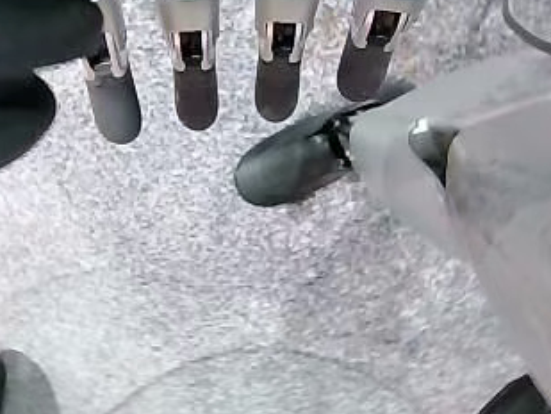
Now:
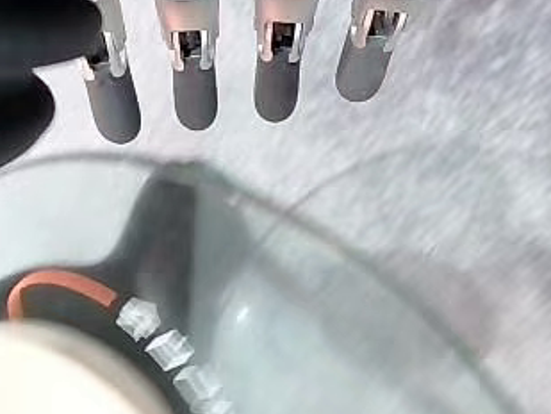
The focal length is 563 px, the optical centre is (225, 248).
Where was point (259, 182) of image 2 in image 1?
[78, 380]
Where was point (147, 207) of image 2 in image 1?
out of view
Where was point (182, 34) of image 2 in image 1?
on the gripper
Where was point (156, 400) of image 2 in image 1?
out of view
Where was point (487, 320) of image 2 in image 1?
out of view
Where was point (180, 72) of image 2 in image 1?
on the gripper
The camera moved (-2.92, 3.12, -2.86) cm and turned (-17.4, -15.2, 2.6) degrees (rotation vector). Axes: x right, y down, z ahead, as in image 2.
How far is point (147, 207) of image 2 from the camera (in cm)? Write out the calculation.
Same point in image 1: out of view, so can't triangulate
Estimated depth ≈ 32.3 cm
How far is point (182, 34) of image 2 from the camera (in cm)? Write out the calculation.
Same point in image 1: it moves with the camera, so can't triangulate
Estimated depth ≈ 14.3 cm
